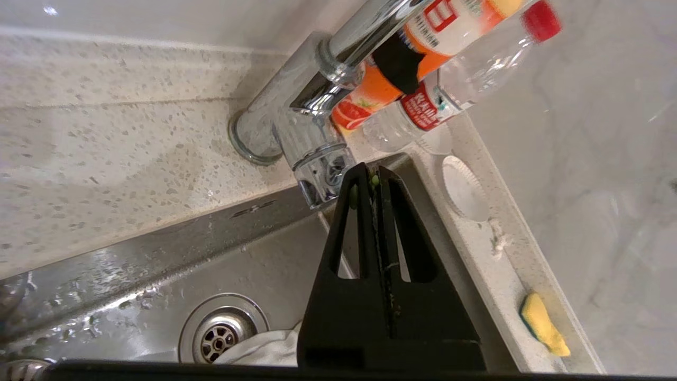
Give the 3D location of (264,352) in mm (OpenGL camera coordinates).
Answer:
(-96, -208, -438)

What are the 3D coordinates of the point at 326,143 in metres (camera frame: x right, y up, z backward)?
(-0.008, 0.031, -0.223)

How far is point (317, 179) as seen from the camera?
22.5cm

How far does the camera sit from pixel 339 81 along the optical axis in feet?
0.690

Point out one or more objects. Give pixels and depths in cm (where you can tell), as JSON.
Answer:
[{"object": "chrome faucet", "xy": [312, 127], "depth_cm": 22.4}, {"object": "bottles", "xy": [442, 72]}, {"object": "drain", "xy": [219, 330]}, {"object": "yellow sponge", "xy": [542, 323]}, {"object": "sink", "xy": [158, 275]}]

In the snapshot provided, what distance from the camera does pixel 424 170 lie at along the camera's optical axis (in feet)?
1.550

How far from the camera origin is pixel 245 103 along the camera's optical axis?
28.2cm

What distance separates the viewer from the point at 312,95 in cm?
22.0

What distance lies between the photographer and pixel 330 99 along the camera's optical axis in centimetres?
22.2

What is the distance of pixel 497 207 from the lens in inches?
20.74

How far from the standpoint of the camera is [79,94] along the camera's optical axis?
0.654 feet
